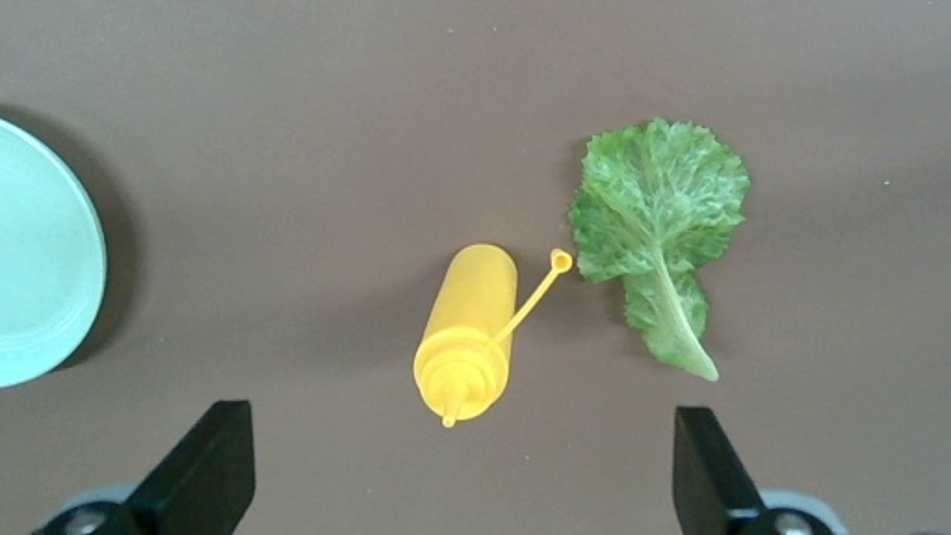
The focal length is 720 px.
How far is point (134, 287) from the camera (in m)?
0.504
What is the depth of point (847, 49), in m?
0.455
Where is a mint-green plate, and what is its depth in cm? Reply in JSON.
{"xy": [12, 240], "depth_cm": 49.3}
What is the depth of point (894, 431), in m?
0.509
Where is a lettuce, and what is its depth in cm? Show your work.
Pixel: (658, 199)
Edge pixels: (637, 330), (671, 123)
Size in the image = √((671 − 637)² + (330 − 123)²) = 210 px
Physical size ≈ 13.8 cm
Distance = focal length × physical size ÷ size in the image = 720 × 13.8 ÷ 210 = 47.3 cm
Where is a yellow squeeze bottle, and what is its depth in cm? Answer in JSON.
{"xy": [461, 363], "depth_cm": 34.4}
